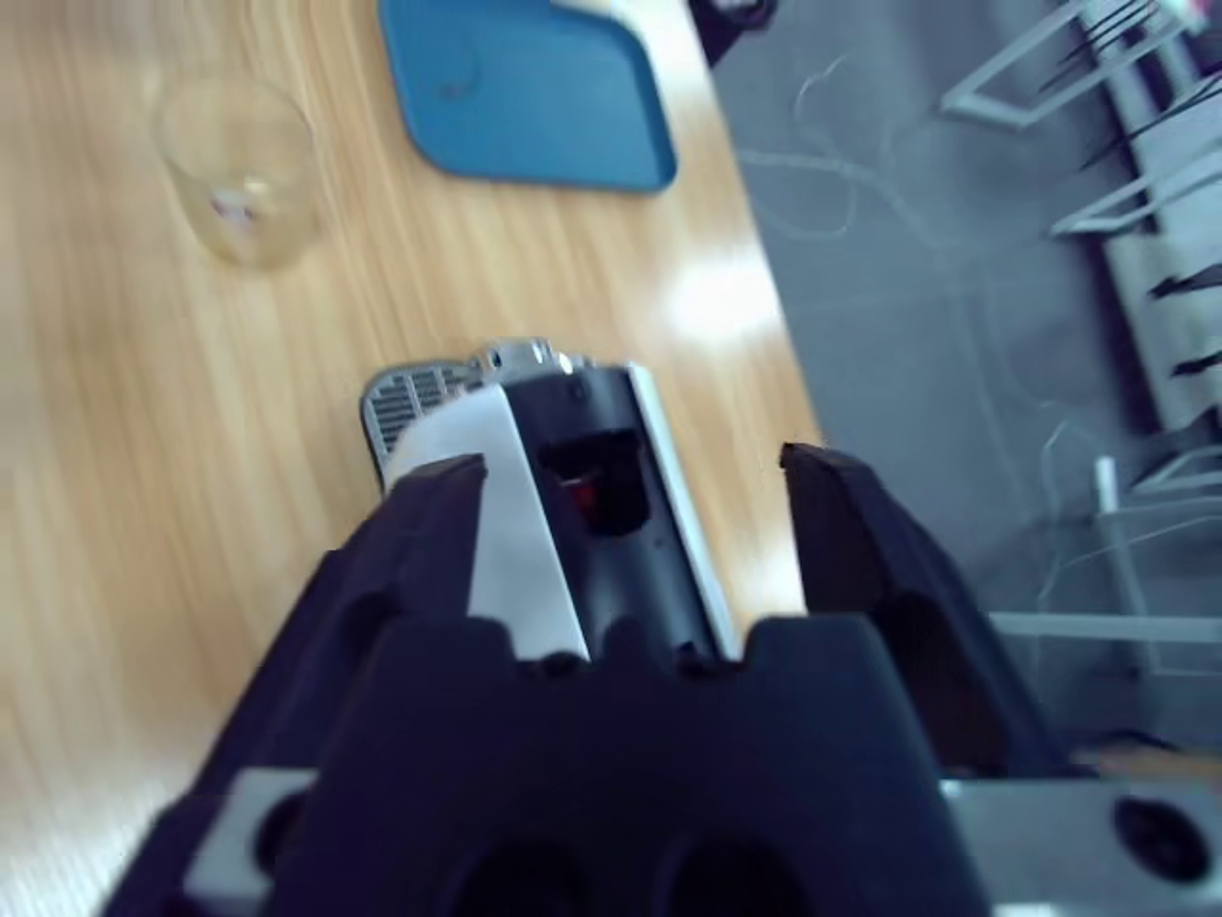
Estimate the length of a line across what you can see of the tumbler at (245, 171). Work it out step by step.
Physical size ≈ 13.0 cm
Edge pixels: (213, 75), (277, 267)
Apparent size = √((277 - 213)² + (267 - 75)²) = 202 px
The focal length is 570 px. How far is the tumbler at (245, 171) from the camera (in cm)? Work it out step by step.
Depth = focal length × physical size / apparent size = 570 × 13.0 / 202 = 36.7 cm
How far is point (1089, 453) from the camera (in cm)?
248.0
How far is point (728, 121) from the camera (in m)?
1.695
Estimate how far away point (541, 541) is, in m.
0.184
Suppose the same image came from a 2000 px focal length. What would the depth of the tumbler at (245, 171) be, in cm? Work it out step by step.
Depth = focal length × physical size / apparent size = 2000 × 13.0 / 202 = 128.7 cm
